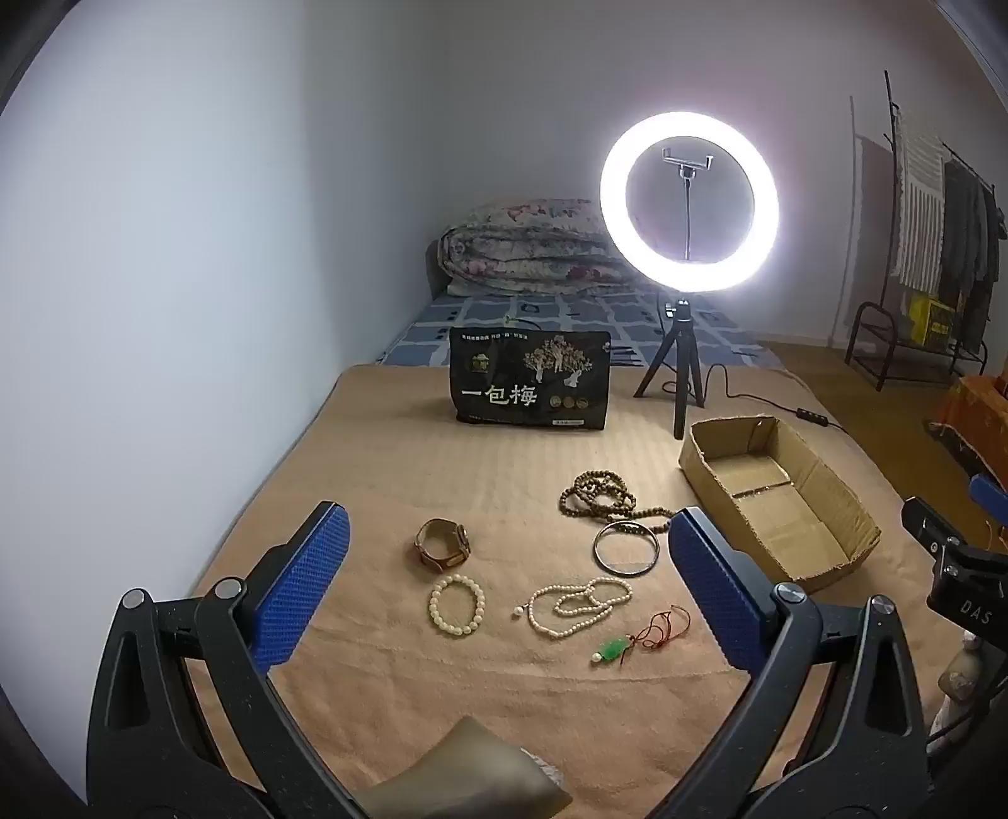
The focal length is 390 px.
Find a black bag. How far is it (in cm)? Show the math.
Location: (509, 377)
Edges: (450, 373), (608, 380)
Size in the image = √((608 - 450)² + (380 - 373)²) = 158 px
Physical size ≈ 23.2 cm
Distance = focal length × physical size / size in the image = 390 × 23.2 / 158 = 57.3 cm
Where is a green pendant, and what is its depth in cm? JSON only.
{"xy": [610, 649], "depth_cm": 27.5}
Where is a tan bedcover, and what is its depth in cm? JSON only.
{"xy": [372, 683], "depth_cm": 24.8}
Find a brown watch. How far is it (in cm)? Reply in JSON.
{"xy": [453, 530], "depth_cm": 39.8}
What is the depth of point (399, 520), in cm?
42.2
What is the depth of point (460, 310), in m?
1.17
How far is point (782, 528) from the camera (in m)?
0.36
